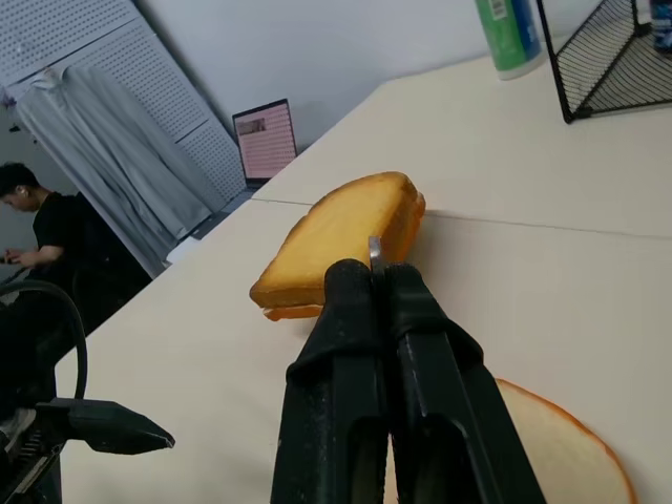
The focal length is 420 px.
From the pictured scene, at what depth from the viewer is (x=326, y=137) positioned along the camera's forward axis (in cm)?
74.9

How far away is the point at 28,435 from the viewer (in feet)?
0.656

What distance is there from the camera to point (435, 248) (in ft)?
1.118

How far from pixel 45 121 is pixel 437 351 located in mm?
1483

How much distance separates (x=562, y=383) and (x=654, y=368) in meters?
0.040

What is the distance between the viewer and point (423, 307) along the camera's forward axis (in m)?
0.074

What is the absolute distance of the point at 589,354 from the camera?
0.690 ft

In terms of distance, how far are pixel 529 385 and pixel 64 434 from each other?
240 millimetres

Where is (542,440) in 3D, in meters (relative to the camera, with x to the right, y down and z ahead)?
(0.095, 0.085, 0.184)

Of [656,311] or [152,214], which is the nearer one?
[656,311]

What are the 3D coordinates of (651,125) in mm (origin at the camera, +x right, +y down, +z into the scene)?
(251, -99, 320)

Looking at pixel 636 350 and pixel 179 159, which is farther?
pixel 179 159

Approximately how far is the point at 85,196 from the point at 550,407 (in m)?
1.420

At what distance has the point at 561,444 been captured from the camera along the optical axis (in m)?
0.179

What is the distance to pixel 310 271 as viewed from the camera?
0.294 m

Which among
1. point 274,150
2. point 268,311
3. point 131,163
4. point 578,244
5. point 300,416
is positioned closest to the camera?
point 300,416

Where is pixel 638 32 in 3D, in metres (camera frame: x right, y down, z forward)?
(0.316, -0.225, 0.420)

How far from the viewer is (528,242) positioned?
292mm

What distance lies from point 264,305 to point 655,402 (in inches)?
9.66

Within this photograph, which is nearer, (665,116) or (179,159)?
(665,116)

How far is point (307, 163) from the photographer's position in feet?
2.269

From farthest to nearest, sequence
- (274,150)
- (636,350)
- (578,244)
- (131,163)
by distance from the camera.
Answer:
(131,163), (274,150), (578,244), (636,350)

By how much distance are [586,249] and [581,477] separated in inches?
5.80
